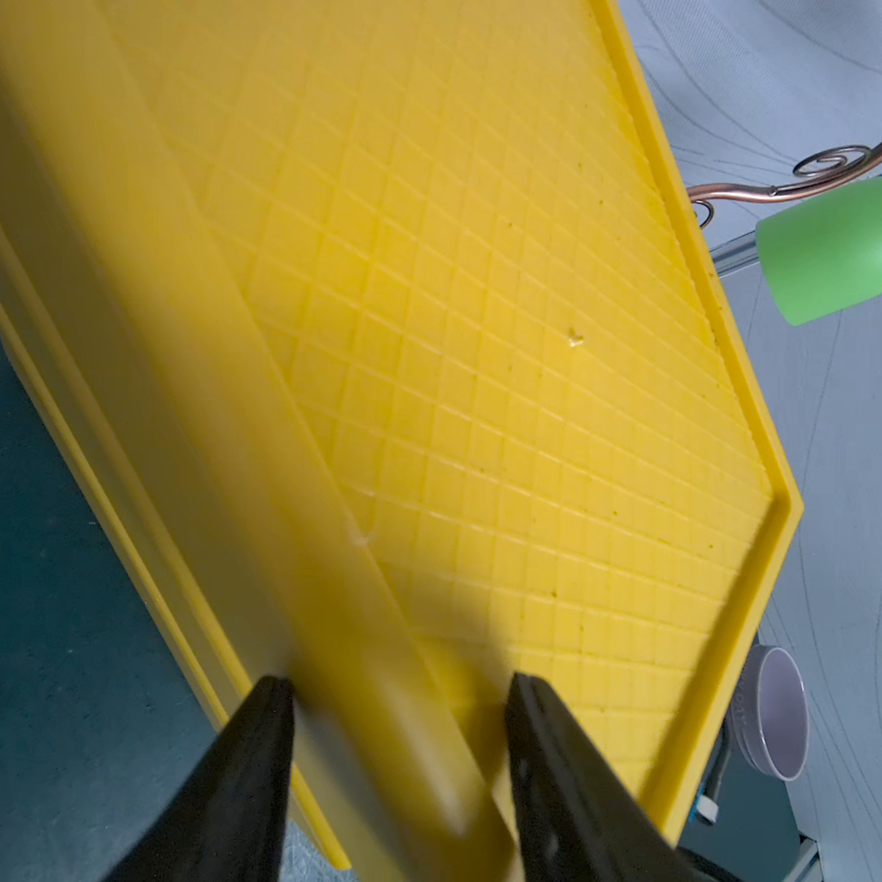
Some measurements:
up or down in the picture so the gripper points at the yellow box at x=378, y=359 Answer: up
How far forward along the tool axis does the yellow box sit relative to the gripper's fingertips (inches)? Roughly is fine. Answer: 1
